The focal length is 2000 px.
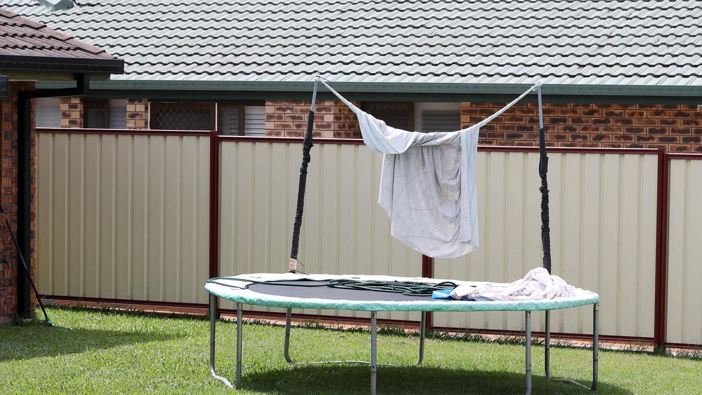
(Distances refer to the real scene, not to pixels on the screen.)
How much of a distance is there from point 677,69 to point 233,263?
503 cm

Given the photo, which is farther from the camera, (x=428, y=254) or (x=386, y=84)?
(x=386, y=84)

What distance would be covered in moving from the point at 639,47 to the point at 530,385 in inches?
392

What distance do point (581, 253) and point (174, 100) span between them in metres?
7.78

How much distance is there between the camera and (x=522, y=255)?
1699 cm

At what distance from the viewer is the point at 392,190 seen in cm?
1457

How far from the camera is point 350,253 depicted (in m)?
17.8

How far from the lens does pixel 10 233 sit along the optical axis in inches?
661

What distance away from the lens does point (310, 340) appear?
1632 cm

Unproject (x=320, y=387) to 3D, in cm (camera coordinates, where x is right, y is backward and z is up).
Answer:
(-20, -1299, -123)

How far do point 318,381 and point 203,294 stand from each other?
5219mm

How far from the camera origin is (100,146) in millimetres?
18613

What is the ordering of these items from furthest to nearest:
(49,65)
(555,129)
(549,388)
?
(555,129), (49,65), (549,388)

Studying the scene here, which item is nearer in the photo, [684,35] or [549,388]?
[549,388]

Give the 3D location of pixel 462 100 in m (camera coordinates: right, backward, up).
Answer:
(1.18, -21.09, 1.03)

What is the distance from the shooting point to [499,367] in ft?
47.7

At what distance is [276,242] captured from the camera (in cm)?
1810

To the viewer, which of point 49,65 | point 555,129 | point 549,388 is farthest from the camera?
point 555,129

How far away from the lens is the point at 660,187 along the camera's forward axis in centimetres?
1634

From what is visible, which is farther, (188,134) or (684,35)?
(684,35)

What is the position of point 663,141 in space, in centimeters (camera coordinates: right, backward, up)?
(319, -2042, 57)

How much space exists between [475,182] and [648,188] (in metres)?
2.74

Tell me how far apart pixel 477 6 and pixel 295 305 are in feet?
42.9
